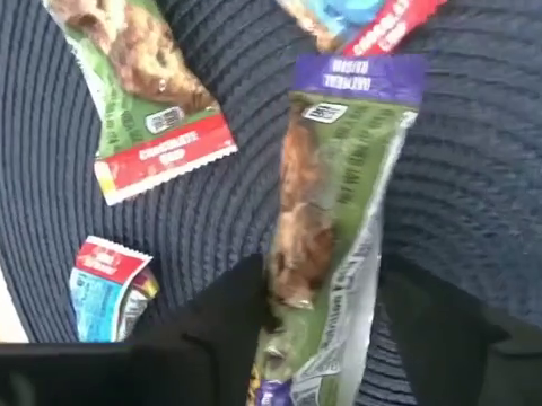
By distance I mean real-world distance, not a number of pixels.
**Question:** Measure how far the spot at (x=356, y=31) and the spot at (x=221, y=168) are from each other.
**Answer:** 59 millimeters

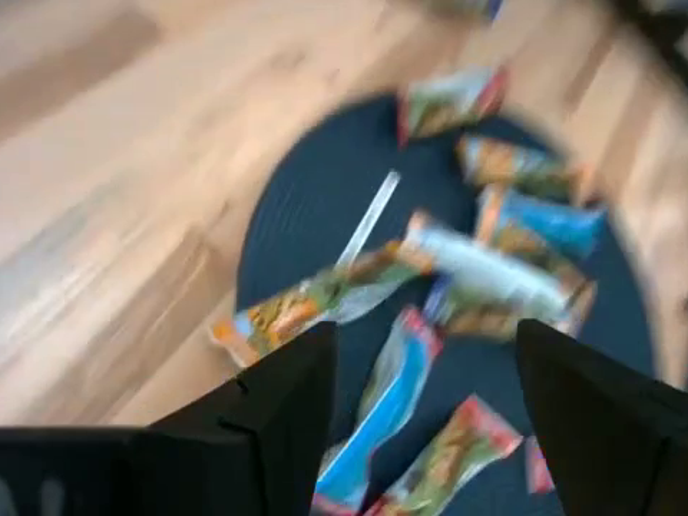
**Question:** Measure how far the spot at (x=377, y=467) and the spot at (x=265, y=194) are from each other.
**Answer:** 177 millimeters

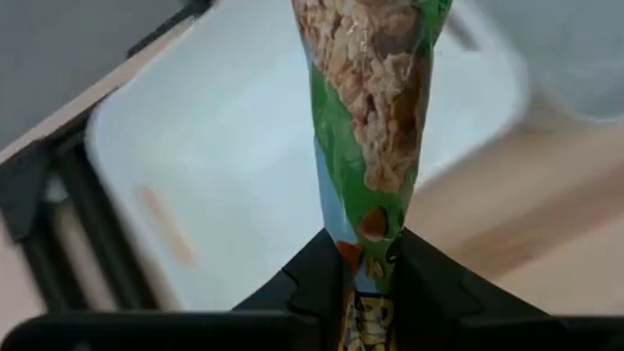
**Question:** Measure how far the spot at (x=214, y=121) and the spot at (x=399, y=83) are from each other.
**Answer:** 190 millimeters

